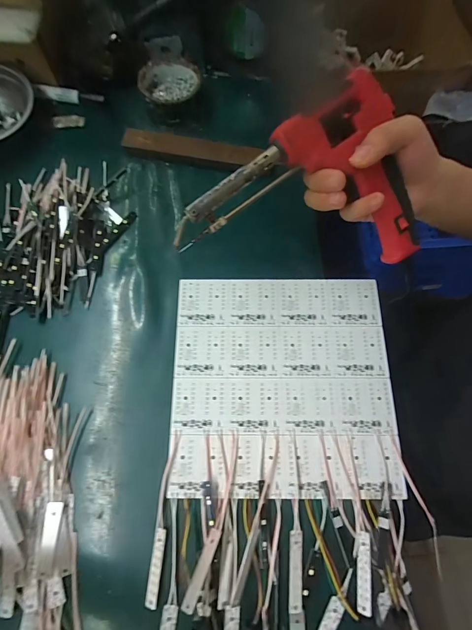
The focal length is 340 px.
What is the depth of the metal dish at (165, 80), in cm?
45.4
